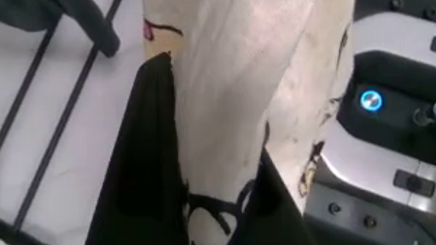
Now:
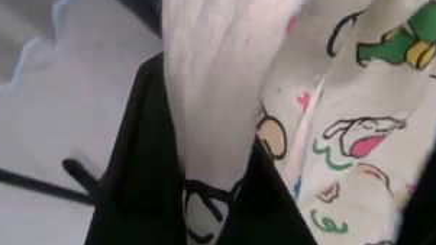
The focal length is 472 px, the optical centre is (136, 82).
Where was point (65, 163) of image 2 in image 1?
out of view
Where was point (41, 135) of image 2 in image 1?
out of view
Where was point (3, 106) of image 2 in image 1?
out of view
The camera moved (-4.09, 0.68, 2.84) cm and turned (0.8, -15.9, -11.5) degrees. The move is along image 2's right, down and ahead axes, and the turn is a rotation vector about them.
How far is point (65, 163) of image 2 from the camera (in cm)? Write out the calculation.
Match in image 1: out of view, so can't triangulate
Depth ≈ 124.1 cm
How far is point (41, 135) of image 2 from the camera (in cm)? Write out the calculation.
Match in image 1: out of view, so can't triangulate
Depth ≈ 135.8 cm
